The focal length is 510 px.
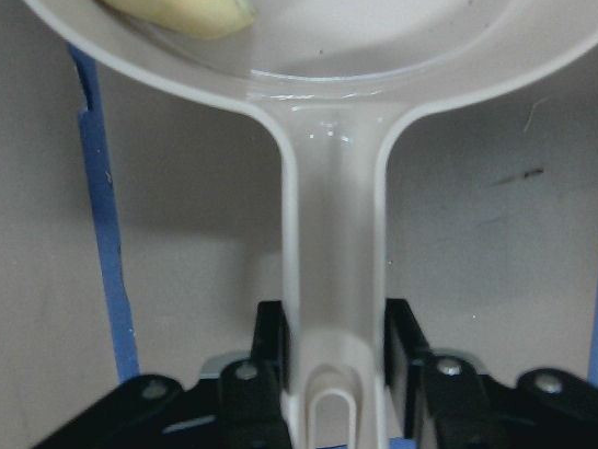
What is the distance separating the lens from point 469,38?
0.183 m

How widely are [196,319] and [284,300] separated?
0.091 meters

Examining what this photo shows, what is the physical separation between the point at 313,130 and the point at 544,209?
146 millimetres

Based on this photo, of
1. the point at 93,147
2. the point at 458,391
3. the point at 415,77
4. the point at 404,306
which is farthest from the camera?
the point at 93,147

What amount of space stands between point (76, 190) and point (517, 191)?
198mm

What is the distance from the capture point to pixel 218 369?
11.0cm

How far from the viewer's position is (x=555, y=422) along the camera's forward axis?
97 mm

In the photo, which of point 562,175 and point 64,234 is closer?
point 64,234

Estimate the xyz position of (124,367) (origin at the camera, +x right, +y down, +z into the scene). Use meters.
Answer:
(-0.078, 0.063, 0.224)

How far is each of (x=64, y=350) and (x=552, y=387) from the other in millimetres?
194

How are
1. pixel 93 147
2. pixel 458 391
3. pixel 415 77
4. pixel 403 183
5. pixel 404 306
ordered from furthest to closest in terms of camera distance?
pixel 403 183 > pixel 93 147 > pixel 415 77 > pixel 404 306 > pixel 458 391

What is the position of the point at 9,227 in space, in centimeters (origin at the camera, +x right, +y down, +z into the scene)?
(-12.0, 0.1, 20.8)

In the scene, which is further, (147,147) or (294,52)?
(147,147)

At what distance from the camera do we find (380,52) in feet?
0.614

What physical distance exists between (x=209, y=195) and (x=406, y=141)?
3.57 inches

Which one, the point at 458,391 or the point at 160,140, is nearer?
the point at 458,391

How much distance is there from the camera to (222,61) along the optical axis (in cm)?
18.5

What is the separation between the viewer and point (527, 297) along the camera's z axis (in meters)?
0.248

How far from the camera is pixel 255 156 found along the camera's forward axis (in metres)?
0.218

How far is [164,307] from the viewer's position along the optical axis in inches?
8.76

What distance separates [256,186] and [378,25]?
0.081m

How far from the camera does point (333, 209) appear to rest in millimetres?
151

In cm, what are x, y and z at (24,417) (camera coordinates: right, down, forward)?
(-12.0, 8.5, 22.0)
